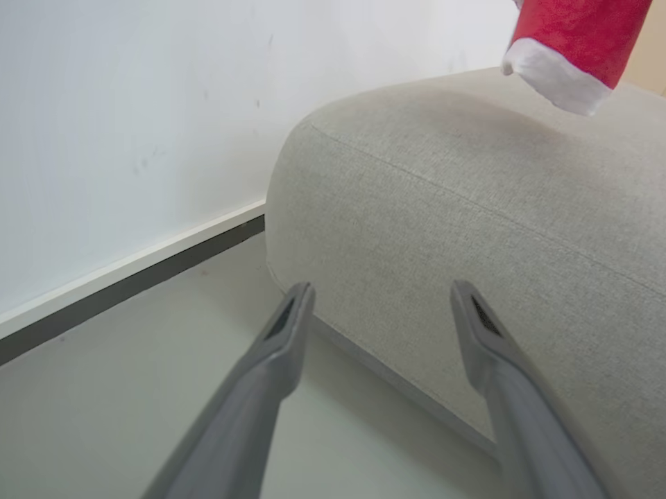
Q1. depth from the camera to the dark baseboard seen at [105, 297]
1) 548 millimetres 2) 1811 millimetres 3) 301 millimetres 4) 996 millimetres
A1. 1) 548 millimetres

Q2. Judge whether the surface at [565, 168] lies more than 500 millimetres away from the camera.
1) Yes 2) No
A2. 2) No

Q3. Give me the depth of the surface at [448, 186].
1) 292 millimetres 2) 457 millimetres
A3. 1) 292 millimetres

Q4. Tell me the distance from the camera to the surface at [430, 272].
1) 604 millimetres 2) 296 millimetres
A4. 2) 296 millimetres

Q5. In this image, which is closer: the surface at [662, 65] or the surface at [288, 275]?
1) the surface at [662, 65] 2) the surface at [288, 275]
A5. 2) the surface at [288, 275]

